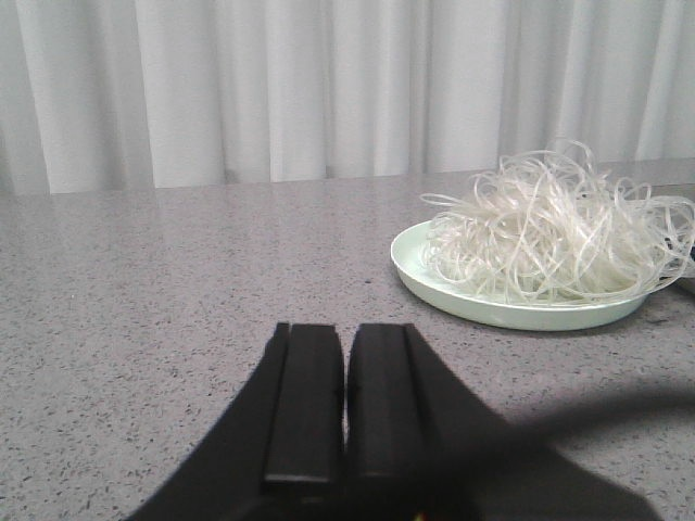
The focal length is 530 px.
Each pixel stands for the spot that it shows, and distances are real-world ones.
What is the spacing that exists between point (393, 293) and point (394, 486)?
0.312 meters

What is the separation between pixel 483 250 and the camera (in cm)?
36.1

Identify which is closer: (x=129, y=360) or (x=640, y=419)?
(x=640, y=419)

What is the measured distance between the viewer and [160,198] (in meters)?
0.654

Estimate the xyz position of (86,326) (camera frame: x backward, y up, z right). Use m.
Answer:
(-0.347, -0.058, -0.170)

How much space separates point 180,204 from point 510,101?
0.482 metres

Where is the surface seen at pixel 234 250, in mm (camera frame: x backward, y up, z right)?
(-472, -12, -102)

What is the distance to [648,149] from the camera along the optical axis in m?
0.801

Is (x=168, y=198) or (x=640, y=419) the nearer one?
(x=640, y=419)

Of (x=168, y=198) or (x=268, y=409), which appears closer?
(x=268, y=409)

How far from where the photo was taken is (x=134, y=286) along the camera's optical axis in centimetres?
40.5

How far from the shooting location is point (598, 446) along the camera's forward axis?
0.233 m

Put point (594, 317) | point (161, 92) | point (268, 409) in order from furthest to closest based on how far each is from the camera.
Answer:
point (161, 92), point (594, 317), point (268, 409)

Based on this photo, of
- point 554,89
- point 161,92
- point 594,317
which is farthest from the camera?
point 554,89

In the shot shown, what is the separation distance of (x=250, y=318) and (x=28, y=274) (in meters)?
0.211

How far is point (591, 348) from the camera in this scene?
0.308 meters

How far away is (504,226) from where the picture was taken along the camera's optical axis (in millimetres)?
362

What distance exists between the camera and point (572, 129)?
77.6 centimetres

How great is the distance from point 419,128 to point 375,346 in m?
0.682

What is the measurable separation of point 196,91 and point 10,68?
211mm

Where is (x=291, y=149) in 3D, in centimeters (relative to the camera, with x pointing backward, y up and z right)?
(-70.7, 11.6, -7.6)

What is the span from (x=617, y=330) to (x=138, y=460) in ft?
0.900

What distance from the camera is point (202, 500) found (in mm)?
62
